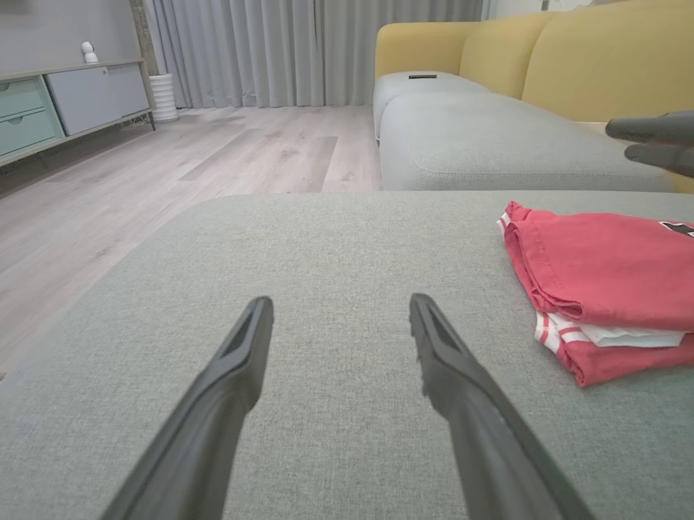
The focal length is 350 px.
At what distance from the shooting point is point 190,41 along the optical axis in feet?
11.325

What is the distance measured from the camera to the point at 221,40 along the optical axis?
3442 mm

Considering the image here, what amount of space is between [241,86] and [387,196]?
375.3cm

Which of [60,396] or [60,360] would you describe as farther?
[60,360]

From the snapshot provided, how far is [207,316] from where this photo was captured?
0.284 metres

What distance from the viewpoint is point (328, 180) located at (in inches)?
66.84

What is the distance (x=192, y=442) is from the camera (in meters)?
0.059

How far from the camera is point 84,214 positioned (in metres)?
1.386

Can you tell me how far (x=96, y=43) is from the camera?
2576mm

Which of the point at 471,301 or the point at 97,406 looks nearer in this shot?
the point at 97,406

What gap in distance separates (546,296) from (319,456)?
0.646ft

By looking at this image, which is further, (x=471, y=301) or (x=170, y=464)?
(x=471, y=301)

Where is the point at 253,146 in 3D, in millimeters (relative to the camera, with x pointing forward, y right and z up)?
(2258, -597, 721)

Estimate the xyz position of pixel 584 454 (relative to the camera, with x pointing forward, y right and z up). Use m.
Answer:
(0.191, 0.133, -0.109)

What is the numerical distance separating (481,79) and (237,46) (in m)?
2.524

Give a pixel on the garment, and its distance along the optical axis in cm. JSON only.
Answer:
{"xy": [636, 281], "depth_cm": 25.7}

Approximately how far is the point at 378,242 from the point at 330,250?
0.051 metres

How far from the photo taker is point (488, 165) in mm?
721
